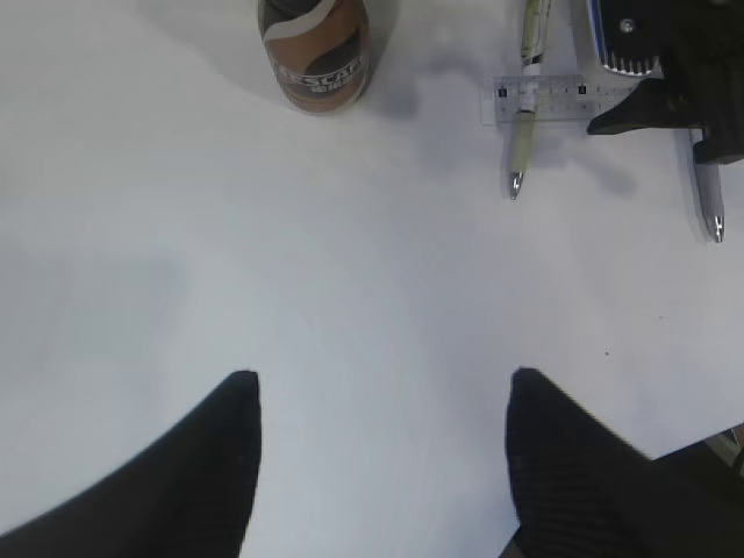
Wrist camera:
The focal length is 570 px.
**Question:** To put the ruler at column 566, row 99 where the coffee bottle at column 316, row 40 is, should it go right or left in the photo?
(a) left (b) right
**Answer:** a

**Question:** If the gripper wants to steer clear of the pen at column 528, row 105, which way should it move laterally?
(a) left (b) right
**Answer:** a

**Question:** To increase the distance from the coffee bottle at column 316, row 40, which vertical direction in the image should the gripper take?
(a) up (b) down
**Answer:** b

